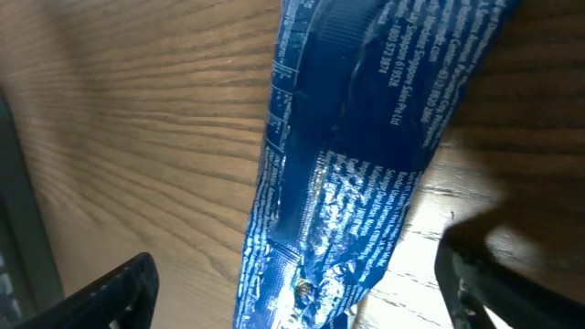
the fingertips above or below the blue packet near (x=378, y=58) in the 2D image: Below.
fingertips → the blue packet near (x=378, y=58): 7 centimetres.
